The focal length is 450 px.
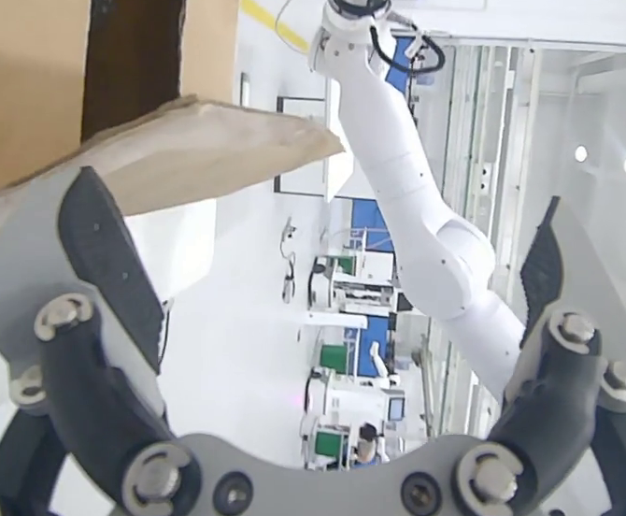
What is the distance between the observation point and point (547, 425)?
0.072 meters

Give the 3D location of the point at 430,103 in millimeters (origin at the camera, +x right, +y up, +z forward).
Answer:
(1994, 2604, 7206)

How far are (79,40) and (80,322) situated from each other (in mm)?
191

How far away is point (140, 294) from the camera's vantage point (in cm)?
10.9

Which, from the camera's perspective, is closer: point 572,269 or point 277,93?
point 572,269

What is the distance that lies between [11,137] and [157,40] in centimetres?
23.7

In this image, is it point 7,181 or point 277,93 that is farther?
point 277,93

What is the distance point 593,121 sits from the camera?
6219mm

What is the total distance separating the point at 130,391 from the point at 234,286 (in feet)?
9.283

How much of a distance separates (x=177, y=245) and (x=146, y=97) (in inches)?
13.52

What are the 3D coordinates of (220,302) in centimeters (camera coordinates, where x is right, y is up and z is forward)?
(-53.5, -25.3, 269.9)

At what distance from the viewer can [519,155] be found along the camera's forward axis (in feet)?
23.329

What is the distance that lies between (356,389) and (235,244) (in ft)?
12.817

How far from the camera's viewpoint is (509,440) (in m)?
0.071

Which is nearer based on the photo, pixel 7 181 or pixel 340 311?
pixel 7 181

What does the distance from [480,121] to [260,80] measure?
5.493m

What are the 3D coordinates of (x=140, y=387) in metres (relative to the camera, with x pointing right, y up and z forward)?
(-0.033, -0.025, 0.091)

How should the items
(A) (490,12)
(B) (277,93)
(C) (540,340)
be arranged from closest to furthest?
(C) (540,340) < (B) (277,93) < (A) (490,12)

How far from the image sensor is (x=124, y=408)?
0.075 m

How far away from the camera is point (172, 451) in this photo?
6.8 cm

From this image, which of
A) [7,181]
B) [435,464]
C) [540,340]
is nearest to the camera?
[435,464]

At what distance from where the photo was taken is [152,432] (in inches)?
2.95

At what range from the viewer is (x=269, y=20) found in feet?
9.239
